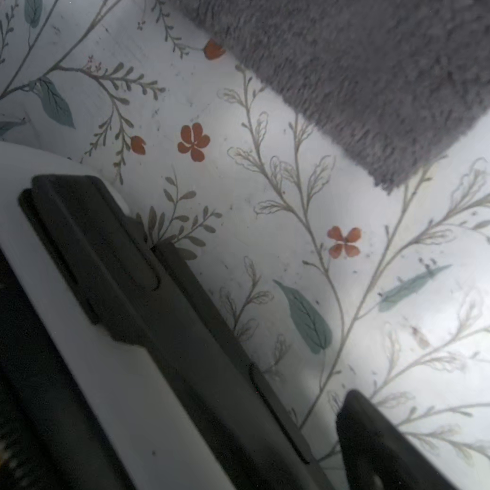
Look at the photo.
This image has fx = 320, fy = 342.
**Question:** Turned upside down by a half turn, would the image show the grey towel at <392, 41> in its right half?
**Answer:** no

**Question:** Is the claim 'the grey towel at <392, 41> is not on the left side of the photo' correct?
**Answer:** yes

